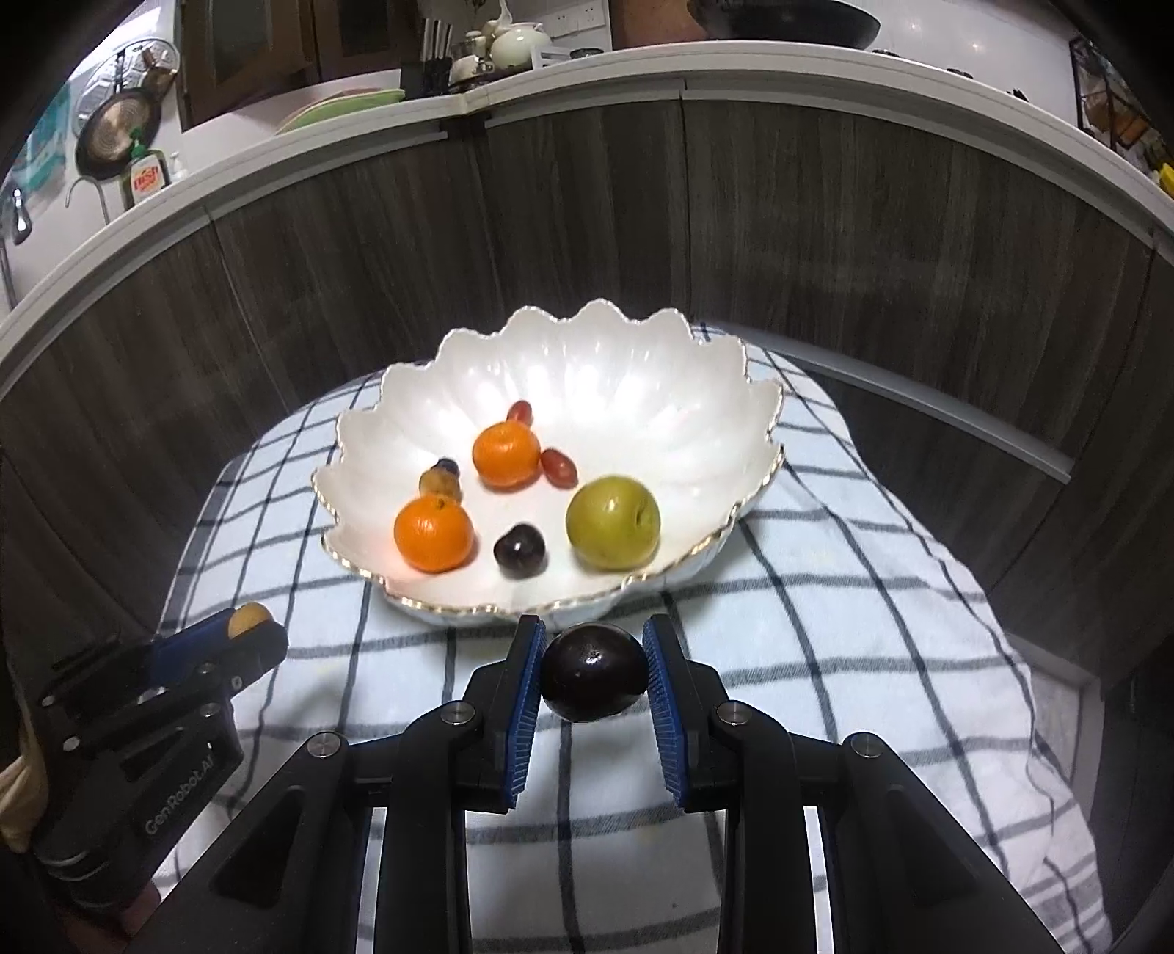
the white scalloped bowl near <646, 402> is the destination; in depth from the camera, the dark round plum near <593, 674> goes farther
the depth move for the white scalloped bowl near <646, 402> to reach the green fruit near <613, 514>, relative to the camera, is closer
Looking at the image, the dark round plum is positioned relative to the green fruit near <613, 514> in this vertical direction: down.
